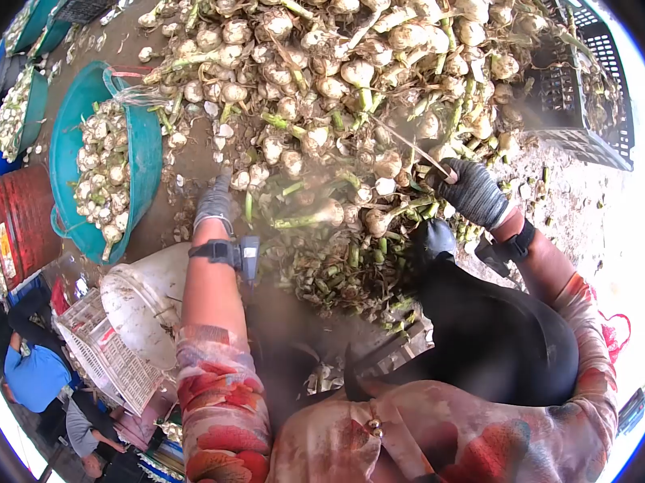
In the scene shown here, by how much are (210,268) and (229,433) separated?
214 mm

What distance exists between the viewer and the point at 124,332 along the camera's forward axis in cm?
45.2

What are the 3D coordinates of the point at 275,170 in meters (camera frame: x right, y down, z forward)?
(-0.098, -0.150, 0.498)

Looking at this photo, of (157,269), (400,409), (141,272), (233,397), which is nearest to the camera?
(400,409)

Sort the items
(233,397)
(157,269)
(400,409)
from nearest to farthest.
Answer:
1. (400,409)
2. (233,397)
3. (157,269)

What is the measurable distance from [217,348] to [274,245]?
301 mm

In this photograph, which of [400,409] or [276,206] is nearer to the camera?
[400,409]

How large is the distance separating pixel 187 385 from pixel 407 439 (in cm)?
23.8

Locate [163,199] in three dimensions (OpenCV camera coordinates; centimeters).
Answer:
(-42.9, -11.6, 56.7)

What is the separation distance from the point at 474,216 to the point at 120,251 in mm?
700

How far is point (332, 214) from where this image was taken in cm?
44.6

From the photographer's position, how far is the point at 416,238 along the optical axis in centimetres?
51.7

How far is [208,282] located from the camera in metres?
0.30

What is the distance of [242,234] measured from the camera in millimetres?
569

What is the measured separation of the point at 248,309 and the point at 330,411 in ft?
1.60

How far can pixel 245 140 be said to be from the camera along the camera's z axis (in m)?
0.49

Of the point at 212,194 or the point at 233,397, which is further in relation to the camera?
the point at 212,194

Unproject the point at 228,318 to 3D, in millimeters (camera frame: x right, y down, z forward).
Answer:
(-125, 103, 303)

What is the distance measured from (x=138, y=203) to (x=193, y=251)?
0.898 ft

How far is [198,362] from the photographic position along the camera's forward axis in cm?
24.3

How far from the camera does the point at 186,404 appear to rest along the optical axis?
20.4 centimetres

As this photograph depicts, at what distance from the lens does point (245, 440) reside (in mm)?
171
